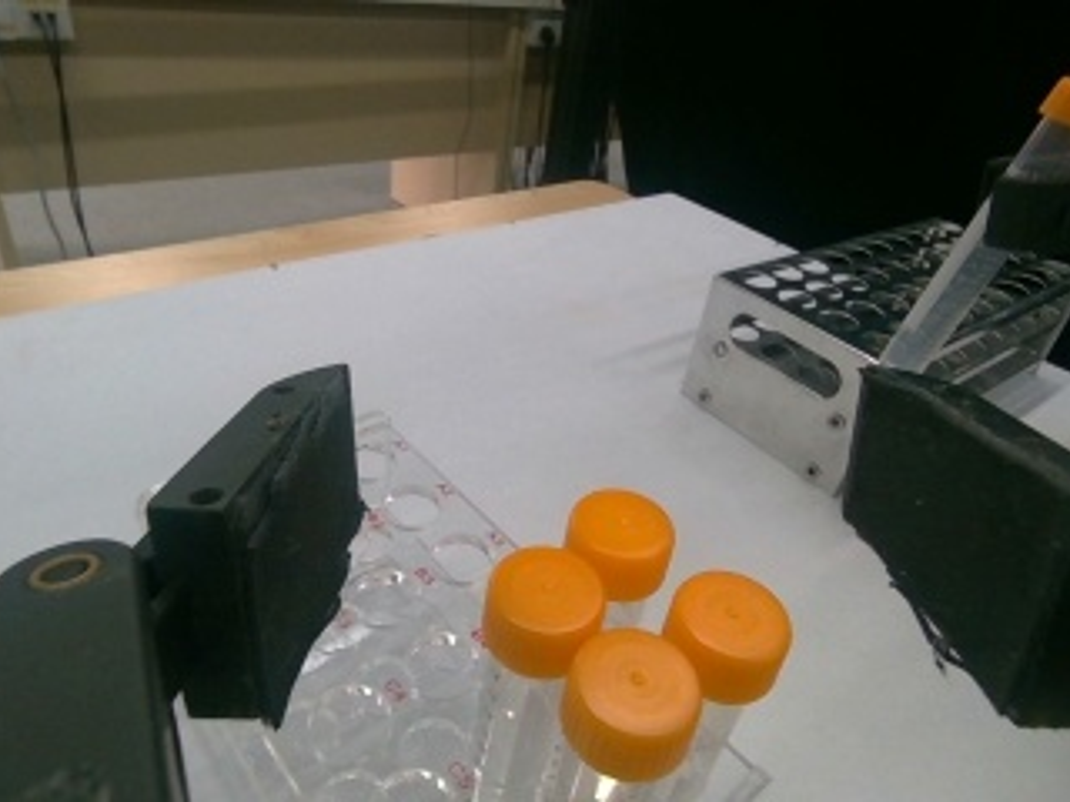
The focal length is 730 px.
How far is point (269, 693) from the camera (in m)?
0.072
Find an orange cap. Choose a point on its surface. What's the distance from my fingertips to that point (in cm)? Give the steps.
Where the fingertips would meet: at (591, 414), depth ~ 11.2 cm
Orange cap: at (727, 619), depth ~ 12.3 cm
Ahead = object depth - fingertip depth = 12.3 - 11.2 = 1.1 cm
Right of the fingertips ~ 2.4 cm
Down from the fingertips ~ 3.5 cm
Total distance = sqrt(ahead**2 + right**2 + down**2) = sqrt(1.1**2 + 2.4**2 + 3.5**2) = 4.4 cm
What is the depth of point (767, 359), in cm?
36.1
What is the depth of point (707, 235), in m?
0.624
